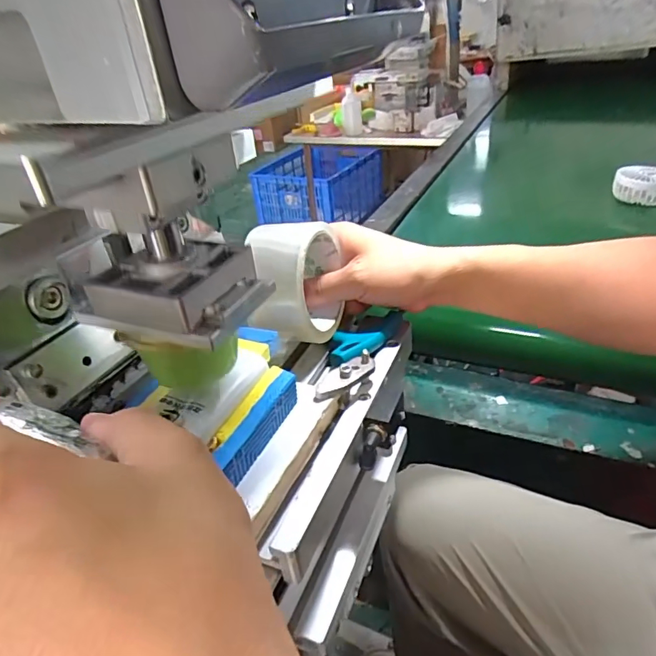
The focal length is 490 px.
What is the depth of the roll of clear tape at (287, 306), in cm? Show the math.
Endpoints: (300, 222), (301, 342)
Actual size ≈ 9.4 cm
Apparent size = sqrt((301 - 300)^2 + (342 - 222)^2) = 120 px
Depth = focal length * actual size / apparent size = 490 * 9.4 / 120 = 38.4 cm
